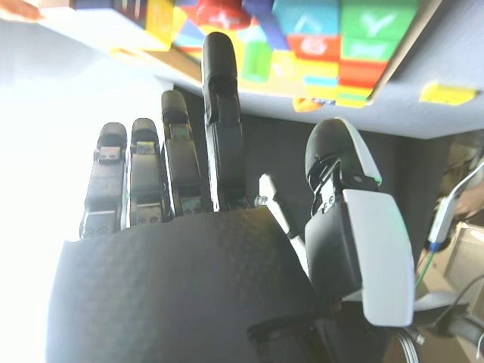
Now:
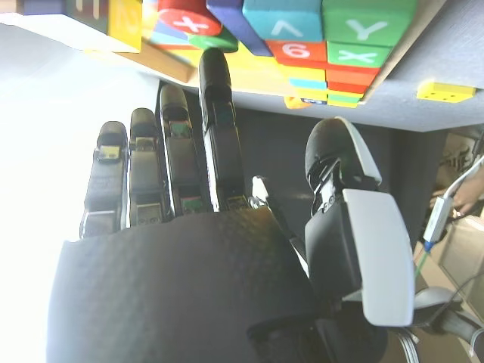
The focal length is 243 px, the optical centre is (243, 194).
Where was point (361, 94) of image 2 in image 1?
[369, 92]
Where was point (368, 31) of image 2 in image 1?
[379, 24]
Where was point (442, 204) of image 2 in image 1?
[447, 205]
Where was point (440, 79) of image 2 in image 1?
[442, 81]
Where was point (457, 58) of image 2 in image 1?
[457, 59]
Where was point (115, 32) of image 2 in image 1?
[151, 30]
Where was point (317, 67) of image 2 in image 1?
[331, 62]
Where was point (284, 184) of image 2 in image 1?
[290, 189]
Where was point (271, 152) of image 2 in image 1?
[277, 157]
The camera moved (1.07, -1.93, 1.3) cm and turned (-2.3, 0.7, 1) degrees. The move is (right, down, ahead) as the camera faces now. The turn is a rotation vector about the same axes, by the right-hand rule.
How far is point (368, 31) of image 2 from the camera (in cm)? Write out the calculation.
Match in image 1: (379, 24)
Lens distortion: too large to triangulate
Estimated depth ~ 8.6 cm
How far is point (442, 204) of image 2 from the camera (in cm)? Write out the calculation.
Match in image 1: (447, 205)
Lens distortion: too large to triangulate
Estimated depth ~ 39.6 cm
